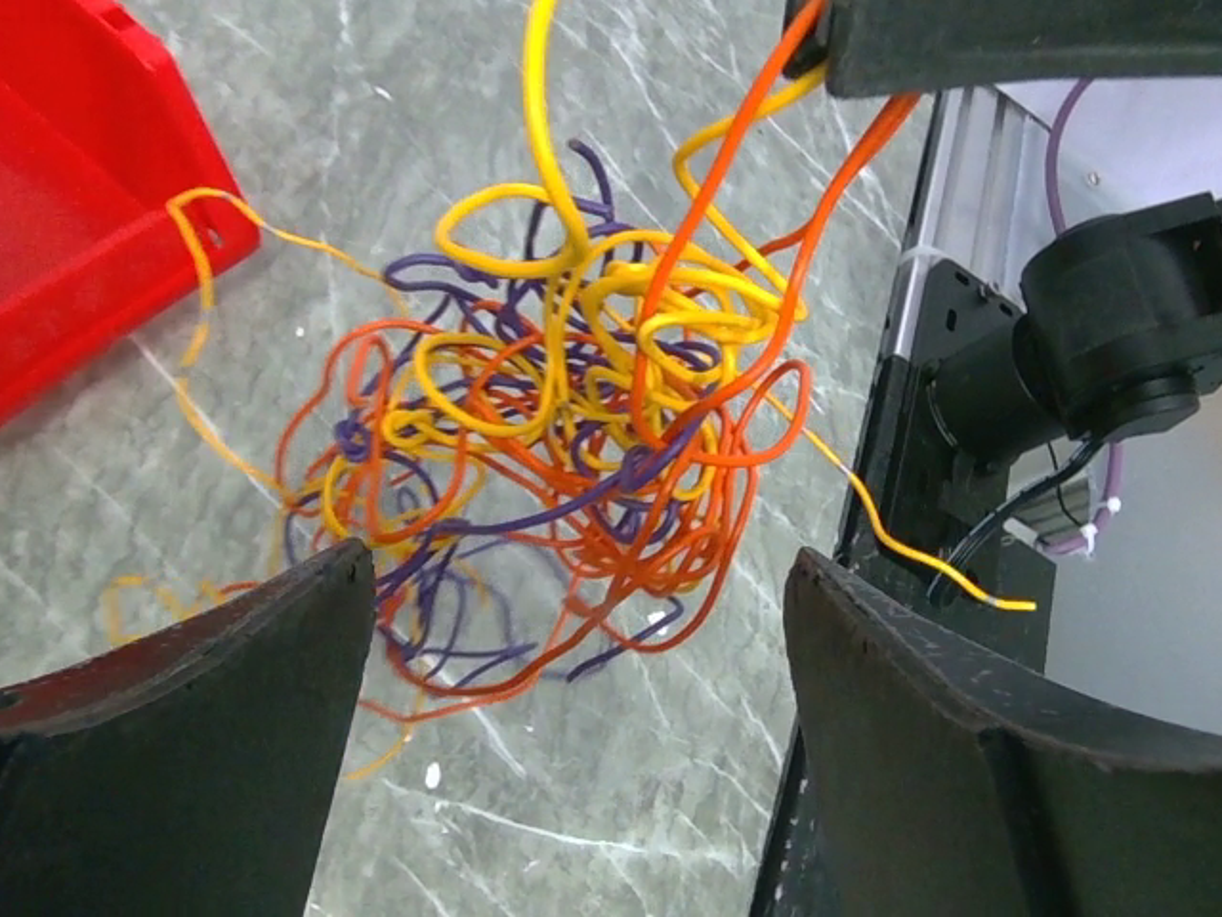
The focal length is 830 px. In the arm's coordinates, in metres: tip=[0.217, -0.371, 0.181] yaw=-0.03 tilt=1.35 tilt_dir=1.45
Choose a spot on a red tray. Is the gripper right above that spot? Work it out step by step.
Red tray: at (10, 142)
Spot straight below the gripper: (407, 697)
Error right in the picture ≈ -0.167 m
Error up in the picture ≈ 0.179 m
Picture right, in the arm's axes = (cos(yaw), sin(yaw)) = (cos(-0.03), sin(-0.03)) = (1.000, -0.030)
Picture up, in the arm's axes = (-sin(yaw), cos(yaw)) = (0.030, 1.000)
Move = error right · picture right + error up · picture up = -0.167 · (1.000, -0.030) + 0.179 · (0.030, 1.000) = (-0.162, 0.184) m
Target = tip + move = (0.217, -0.371) + (-0.162, 0.184) = (0.055, -0.187) m
Length of the move = √((-0.162)² + 0.184²) = 0.245 m
Lined up (within 0.02 m)? 0.245 ≥ 0.02, so no
